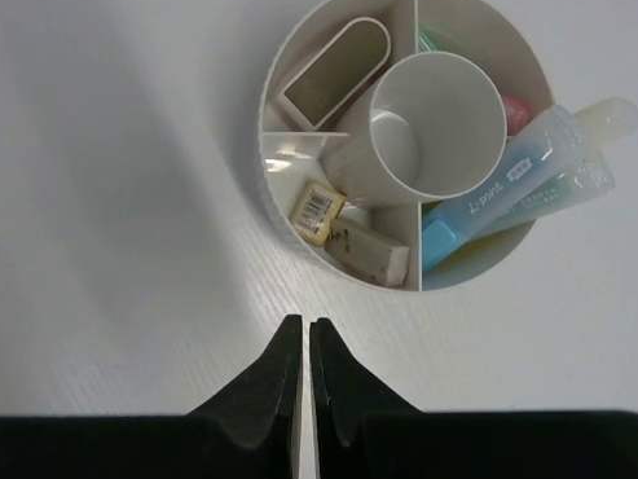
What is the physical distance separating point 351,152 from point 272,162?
0.07 m

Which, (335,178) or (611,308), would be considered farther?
(611,308)

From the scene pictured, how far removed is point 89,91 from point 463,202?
222 mm

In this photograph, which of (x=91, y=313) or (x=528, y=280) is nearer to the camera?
(x=91, y=313)

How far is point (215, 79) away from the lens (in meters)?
0.31

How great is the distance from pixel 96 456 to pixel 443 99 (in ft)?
0.78

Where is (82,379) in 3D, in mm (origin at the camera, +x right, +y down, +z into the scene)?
(-141, 84, 298)

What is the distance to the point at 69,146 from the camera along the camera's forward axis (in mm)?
296

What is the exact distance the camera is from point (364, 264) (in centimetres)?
25.9

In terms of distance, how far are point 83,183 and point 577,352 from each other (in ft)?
1.15

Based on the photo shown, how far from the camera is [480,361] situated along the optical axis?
0.35 meters

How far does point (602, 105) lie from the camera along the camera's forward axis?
215 mm

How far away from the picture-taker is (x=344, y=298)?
328mm

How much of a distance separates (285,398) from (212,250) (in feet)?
0.77

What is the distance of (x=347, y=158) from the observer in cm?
24.0

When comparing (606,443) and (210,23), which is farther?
(210,23)

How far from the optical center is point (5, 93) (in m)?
0.29

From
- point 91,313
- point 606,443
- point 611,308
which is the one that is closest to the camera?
point 606,443

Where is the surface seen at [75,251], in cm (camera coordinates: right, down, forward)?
(-14.3, 0.7, 29.7)

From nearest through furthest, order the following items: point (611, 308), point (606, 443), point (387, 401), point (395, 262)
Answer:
point (606, 443) → point (387, 401) → point (395, 262) → point (611, 308)

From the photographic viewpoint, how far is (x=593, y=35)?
0.36m

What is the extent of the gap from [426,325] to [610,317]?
14.2 centimetres

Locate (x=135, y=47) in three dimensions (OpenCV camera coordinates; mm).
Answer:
(-109, -114, 303)
